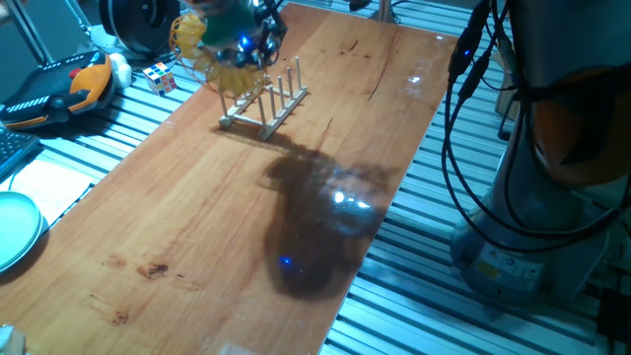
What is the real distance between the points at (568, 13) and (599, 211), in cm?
23.3
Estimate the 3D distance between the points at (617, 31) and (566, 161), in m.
0.14
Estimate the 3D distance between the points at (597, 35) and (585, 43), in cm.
1.2
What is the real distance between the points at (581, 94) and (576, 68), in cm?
2.6
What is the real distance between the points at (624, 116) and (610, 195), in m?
0.09
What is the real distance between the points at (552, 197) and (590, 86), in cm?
15.1
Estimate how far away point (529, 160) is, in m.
0.54
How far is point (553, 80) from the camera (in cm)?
46.2
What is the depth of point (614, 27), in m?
0.42
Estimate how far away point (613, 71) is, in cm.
43.5
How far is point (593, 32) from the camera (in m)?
0.42
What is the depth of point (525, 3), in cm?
44.6
